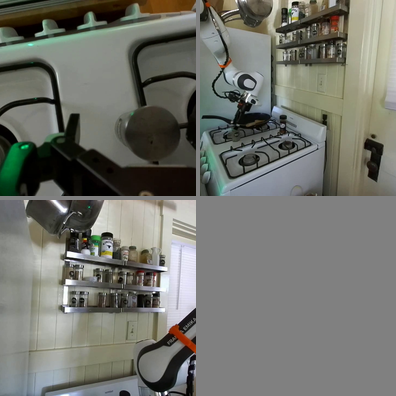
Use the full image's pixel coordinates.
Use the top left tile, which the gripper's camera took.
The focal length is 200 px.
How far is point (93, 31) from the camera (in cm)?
27.1
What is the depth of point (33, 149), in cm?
10.5
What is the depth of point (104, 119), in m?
0.25
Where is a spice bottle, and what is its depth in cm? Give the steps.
Location: (152, 133)
Edges: (131, 151), (168, 110)
Size in pixels = sqrt((168 - 131)**2 + (151 - 110)**2) = 55 px
Physical size ~ 4.3 cm
Distance = focal length * physical size / size in pixels = 200 * 4.3 / 55 = 15.6 cm
